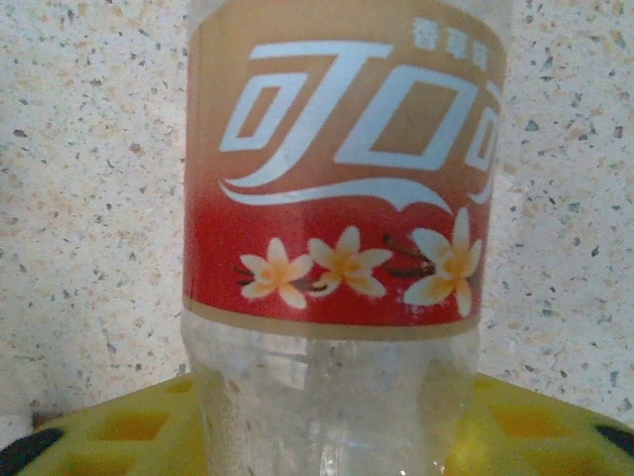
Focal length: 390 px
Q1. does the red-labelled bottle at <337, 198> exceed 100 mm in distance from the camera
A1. No.

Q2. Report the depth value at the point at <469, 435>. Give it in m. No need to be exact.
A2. Its depth is about 0.06 m.

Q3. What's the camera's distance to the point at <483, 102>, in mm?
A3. About 59 mm.

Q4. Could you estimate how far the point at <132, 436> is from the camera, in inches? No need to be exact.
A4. Roughly 3 in.

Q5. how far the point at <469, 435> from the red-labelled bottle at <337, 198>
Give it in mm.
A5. It's about 45 mm.

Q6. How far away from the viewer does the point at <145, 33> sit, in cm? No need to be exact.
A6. Somewhere near 12 cm.

